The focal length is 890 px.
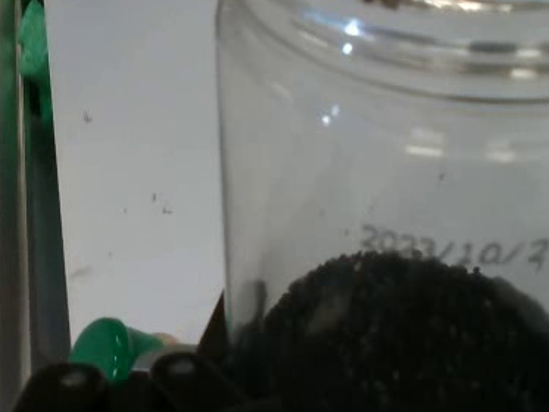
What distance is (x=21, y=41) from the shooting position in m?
0.923

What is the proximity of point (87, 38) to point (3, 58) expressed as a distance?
0.264 meters

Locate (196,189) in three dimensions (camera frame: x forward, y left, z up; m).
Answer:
(0.502, 0.044, 0.010)

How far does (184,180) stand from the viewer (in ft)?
1.683

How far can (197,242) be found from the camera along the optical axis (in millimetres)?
483

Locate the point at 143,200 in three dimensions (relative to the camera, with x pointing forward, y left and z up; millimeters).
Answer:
(538, 80, 3)

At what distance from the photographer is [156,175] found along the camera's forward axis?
0.537 metres

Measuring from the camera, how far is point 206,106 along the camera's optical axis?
1.722ft

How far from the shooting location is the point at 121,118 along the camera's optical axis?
595 mm

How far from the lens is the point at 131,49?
0.620 meters

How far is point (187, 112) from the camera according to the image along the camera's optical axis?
538 mm

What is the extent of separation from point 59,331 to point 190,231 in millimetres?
331

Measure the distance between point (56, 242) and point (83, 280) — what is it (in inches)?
13.35

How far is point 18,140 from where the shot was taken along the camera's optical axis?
84.1 centimetres

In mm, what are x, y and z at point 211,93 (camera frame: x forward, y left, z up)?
(526, 37, 67)

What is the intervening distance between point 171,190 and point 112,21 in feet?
0.663

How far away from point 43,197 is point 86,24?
0.749ft
